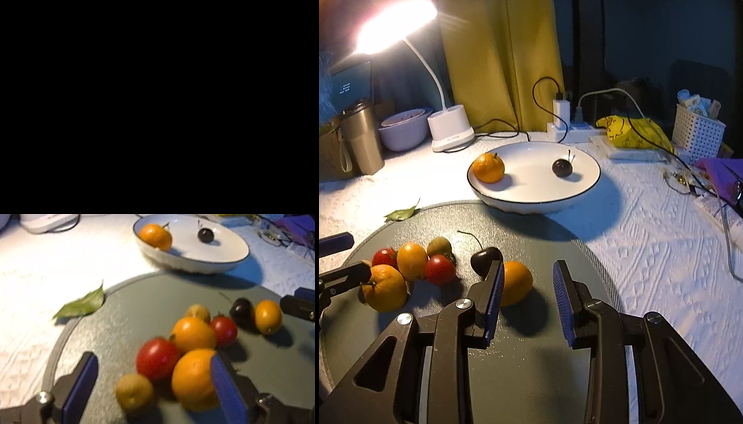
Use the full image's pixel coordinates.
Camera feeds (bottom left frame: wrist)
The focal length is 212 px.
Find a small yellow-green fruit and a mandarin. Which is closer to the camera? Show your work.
Small yellow-green fruit: at (134, 393), depth ≈ 12.2 cm
Mandarin: at (155, 236), depth ≈ 26.1 cm
Comparison: 12.2 < 26.1
Closer: small yellow-green fruit
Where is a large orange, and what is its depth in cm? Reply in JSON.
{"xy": [195, 379], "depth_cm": 12.1}
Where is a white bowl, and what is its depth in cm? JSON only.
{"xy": [223, 252], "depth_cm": 32.2}
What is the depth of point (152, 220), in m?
0.339
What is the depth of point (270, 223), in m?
0.475
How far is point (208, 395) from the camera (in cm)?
11.8
